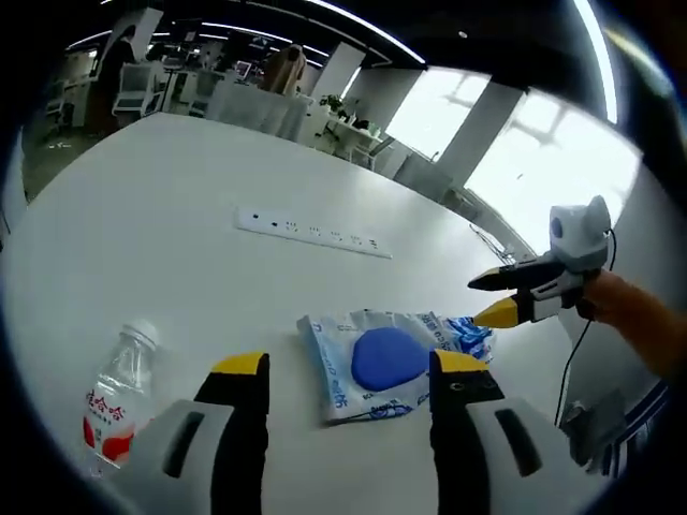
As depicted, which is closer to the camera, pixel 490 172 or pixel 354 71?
pixel 490 172

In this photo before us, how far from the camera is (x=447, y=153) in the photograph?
8.862ft

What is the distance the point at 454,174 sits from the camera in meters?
2.583

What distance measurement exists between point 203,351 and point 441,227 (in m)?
0.875

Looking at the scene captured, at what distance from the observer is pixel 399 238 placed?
0.539 m

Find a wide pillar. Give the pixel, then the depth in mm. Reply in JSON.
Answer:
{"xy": [468, 135], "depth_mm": 2406}

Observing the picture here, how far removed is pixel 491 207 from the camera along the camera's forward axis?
2.148m

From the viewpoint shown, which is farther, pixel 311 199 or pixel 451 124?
pixel 451 124

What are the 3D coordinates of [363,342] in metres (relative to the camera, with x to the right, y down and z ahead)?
(0.015, 0.097, 0.236)

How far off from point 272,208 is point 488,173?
2.726 metres

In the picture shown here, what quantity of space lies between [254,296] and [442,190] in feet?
7.132

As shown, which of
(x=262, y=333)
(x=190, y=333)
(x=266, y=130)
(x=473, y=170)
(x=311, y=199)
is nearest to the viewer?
(x=190, y=333)

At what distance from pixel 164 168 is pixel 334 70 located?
228.63 inches

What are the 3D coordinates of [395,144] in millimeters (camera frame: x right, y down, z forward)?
(800, -1933, 3545)

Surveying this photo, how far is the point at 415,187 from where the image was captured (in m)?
2.078

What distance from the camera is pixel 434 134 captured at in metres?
2.991

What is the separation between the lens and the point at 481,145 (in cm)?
225.0

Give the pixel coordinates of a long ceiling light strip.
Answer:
[354, 19]

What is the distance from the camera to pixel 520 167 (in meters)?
1.848
